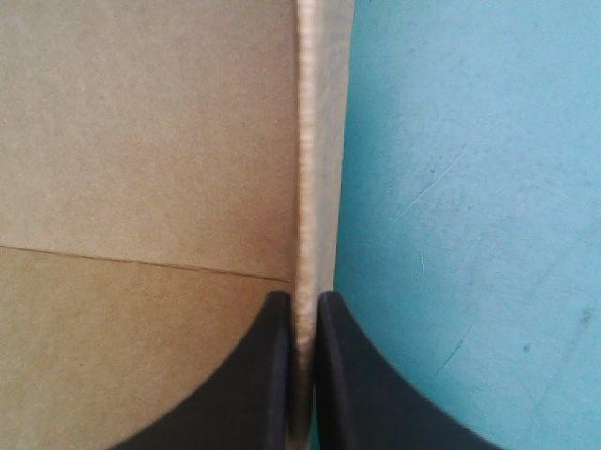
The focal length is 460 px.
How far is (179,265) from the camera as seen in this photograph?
0.21 m

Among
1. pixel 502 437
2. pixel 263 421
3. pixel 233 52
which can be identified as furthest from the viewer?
pixel 502 437

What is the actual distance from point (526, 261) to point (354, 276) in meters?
0.10

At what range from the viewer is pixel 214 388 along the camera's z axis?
0.248 ft

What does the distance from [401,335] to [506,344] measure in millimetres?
60

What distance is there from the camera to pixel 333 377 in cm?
8.0

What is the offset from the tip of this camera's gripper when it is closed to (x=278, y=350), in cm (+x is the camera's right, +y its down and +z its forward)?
(-0.5, -0.4, -3.4)

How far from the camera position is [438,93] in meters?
0.29

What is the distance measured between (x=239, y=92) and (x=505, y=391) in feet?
0.76

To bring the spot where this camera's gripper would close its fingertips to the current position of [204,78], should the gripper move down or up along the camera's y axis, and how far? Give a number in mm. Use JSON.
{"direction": "up", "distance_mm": 80}

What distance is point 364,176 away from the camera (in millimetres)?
300

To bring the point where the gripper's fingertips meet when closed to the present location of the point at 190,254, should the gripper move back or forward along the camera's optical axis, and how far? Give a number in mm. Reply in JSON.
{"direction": "forward", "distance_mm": 82}

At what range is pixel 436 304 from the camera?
11.21 inches

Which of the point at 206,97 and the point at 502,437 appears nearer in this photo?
the point at 206,97

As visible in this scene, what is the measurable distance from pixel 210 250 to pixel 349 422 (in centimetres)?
14.4

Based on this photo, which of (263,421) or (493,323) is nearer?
(263,421)

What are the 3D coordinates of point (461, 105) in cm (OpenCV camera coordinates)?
(10.2, -6.1, 29.2)

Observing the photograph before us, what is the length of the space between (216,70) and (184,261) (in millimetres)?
84

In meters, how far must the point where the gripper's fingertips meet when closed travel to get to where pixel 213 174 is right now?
0.09

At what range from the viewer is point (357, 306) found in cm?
29.4

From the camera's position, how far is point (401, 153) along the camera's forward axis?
29.6 centimetres

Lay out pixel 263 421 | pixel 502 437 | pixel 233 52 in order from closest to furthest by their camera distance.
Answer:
pixel 263 421 < pixel 233 52 < pixel 502 437

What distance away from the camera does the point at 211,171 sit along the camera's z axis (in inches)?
7.47

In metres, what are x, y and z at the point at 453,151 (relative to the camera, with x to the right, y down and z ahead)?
(0.096, -0.032, 0.291)

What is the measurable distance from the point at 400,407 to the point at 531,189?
247 millimetres

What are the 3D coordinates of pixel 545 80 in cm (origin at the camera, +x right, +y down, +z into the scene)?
(14.9, -7.5, 28.4)

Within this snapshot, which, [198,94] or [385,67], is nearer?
[198,94]
